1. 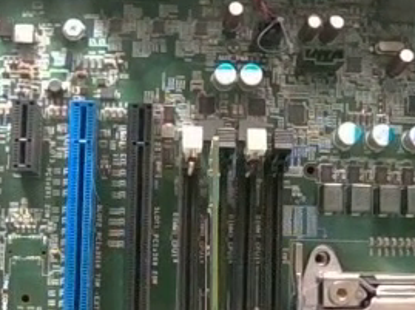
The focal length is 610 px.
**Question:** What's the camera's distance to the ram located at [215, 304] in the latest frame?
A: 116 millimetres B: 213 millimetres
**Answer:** B

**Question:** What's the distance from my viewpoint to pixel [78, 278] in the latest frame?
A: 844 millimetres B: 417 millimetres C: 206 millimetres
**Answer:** C

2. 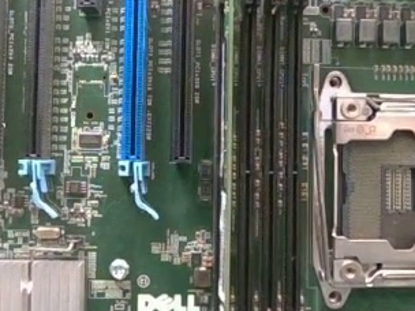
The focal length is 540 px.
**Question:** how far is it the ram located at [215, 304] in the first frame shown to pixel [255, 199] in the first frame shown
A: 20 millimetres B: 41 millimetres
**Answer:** B

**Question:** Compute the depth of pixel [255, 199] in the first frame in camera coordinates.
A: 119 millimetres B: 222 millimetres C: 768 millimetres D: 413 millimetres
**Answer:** B

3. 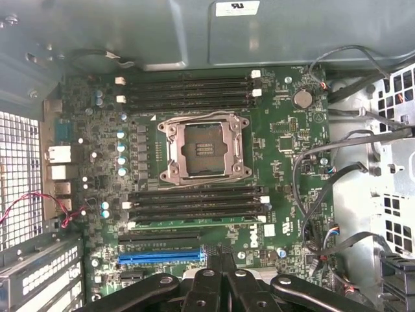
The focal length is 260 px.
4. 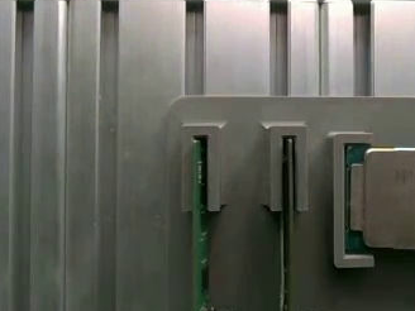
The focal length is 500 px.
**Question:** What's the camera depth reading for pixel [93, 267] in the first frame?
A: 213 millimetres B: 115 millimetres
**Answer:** A

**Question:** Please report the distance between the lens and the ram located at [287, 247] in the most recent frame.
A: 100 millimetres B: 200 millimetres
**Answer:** B

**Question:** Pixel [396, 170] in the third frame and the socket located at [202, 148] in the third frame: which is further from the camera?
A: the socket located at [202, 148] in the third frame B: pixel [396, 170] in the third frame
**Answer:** A

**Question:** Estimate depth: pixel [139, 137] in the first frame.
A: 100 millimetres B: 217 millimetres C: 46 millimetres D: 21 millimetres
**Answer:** B

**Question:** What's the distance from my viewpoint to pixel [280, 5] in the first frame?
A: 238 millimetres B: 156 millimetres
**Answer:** A

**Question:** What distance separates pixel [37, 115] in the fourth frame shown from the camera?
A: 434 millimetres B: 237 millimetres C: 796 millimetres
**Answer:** B

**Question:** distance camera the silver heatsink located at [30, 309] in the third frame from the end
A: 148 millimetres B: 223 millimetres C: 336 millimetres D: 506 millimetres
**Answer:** B

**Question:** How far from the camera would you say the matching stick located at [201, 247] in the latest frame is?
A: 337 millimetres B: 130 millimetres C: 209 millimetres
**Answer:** C

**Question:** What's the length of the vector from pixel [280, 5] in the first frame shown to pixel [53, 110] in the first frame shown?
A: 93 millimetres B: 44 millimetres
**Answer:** A

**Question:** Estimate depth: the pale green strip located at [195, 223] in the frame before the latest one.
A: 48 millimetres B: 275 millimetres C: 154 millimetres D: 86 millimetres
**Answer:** B

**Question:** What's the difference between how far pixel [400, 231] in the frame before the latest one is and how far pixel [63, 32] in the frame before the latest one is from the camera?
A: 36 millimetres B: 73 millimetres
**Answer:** B

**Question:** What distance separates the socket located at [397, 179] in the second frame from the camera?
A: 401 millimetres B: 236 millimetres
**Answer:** B

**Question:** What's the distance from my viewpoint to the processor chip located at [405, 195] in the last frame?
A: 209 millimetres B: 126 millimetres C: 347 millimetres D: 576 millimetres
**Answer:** A

